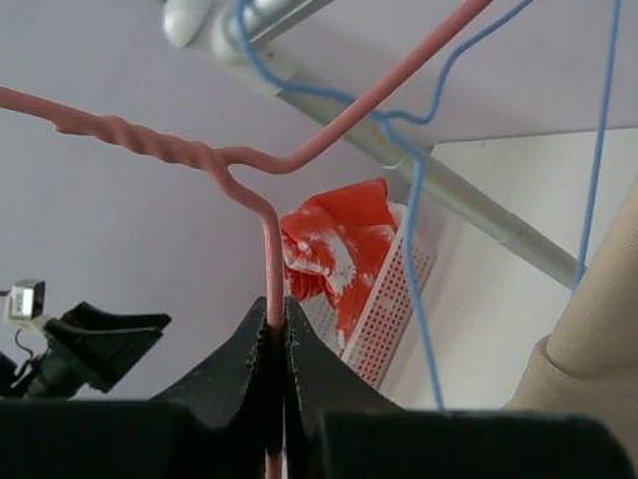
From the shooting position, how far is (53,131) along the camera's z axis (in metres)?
0.784

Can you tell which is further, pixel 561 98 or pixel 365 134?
pixel 561 98

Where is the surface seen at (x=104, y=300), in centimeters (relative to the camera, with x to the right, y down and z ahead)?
(-38.0, 10.8, 85.1)

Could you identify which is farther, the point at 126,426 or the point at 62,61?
the point at 62,61

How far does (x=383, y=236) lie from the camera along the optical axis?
779 millimetres

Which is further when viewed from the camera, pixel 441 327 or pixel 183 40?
pixel 441 327

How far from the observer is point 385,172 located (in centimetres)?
104.5

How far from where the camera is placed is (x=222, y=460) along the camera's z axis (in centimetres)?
4.6

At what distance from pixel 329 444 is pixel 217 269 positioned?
0.916 m

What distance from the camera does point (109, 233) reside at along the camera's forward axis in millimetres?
840

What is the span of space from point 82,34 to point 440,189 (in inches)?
28.71

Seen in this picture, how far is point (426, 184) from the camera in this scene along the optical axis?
310 millimetres

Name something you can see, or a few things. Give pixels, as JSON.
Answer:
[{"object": "blue hanger", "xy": [415, 179]}, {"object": "beige trousers", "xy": [628, 330]}, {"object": "pink hanger", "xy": [265, 168]}]

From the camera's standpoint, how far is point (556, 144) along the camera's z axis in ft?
2.322

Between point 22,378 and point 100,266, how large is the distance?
12.58 inches

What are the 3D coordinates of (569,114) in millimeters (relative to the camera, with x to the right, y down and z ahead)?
(323, -163, 654)

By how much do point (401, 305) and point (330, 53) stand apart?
1.373ft

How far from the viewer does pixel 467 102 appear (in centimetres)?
74.7
